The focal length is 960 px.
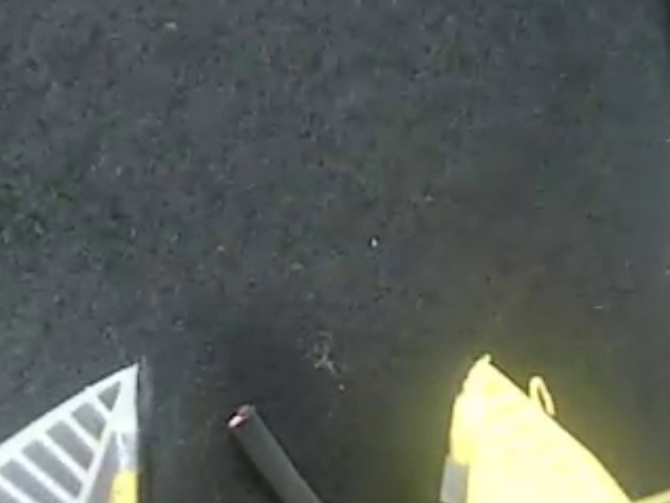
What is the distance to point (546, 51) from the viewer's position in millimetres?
150

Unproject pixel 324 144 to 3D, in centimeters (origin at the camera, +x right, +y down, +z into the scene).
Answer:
(-0.2, -1.6, 14.3)

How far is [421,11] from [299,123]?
0.98 inches

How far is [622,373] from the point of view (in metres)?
0.157

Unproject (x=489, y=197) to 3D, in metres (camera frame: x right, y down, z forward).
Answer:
(0.023, -0.008, 0.150)

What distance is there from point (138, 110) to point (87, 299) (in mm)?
28

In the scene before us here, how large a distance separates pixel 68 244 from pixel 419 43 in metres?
0.060

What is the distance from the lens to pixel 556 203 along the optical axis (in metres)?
0.152

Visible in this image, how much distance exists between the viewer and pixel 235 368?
143 millimetres

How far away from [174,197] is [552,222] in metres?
0.058

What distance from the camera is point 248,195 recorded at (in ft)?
0.464

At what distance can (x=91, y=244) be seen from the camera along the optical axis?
0.137 m

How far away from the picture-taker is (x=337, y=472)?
147 millimetres

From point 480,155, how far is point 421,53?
18 millimetres

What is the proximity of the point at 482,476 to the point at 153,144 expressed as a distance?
6.6 centimetres

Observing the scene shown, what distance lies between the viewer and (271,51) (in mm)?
141

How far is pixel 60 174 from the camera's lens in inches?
5.33

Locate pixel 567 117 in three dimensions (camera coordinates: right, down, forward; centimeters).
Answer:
(3.5, -2.0, 15.2)
